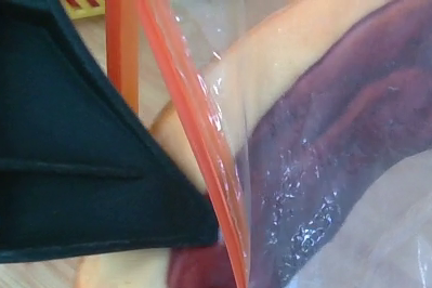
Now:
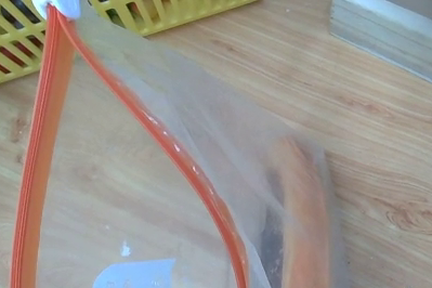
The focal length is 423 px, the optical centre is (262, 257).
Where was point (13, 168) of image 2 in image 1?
hidden
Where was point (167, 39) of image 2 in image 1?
out of view
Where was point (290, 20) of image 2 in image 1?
out of view
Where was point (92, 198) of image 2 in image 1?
hidden
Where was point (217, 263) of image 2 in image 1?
[356, 270]
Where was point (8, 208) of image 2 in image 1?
hidden
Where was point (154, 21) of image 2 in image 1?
out of view
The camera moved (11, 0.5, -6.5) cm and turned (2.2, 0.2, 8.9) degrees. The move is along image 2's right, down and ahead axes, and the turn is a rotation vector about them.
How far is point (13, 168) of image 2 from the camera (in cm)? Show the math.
In image 1: hidden, so can't triangulate
Depth by eye ≈ 40.3 cm
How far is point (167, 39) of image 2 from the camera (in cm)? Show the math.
In image 1: out of view, so can't triangulate
Depth by eye ≈ 40.7 cm
